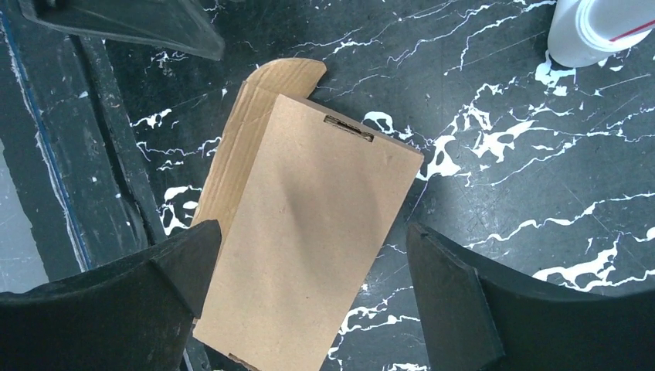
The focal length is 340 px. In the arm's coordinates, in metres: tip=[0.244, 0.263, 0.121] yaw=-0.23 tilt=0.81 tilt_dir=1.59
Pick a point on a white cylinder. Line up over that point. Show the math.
White cylinder: pixel (578, 48)
Going straight down, the gripper lands at: (335, 210)
Error right in the image ≈ 0.126 m
Error up in the image ≈ 0.086 m
Image right, in the arm's axes = (cos(yaw), sin(yaw)) = (cos(-0.23), sin(-0.23)) = (0.974, -0.228)
Image up, in the arm's axes = (-sin(yaw), cos(yaw)) = (0.228, 0.974)
Move = error right × image right + error up × image up = 0.126 × (0.974, -0.228) + 0.086 × (0.228, 0.974) = (0.142, 0.055) m
New position = tip + move = (0.244, 0.263) + (0.142, 0.055) = (0.386, 0.318) m
Length of the move = √(0.142² + 0.055²) = 0.152 m
Lined up to begin with (within 0.02 m)? 0.152 ≥ 0.02, so no
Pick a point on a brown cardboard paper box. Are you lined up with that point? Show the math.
Brown cardboard paper box: pixel (310, 178)
Going straight down, the gripper lands at: (335, 210)
Error right in the image ≈ -0.015 m
Error up in the image ≈ 0.019 m
Image right, in the arm's axes = (cos(yaw), sin(yaw)) = (cos(-0.23), sin(-0.23)) = (0.974, -0.228)
Image up, in the arm's axes = (-sin(yaw), cos(yaw)) = (0.228, 0.974)
Move = error right × image right + error up × image up = -0.015 × (0.974, -0.228) + 0.019 × (0.228, 0.974) = (-0.010, 0.022) m
New position = tip + move = (0.244, 0.263) + (-0.010, 0.022) = (0.234, 0.285) m
Length of the move = √((-0.010)² + 0.022²) = 0.024 m
Lined up (within 0.02 m)? 0.024 ≥ 0.02, so no
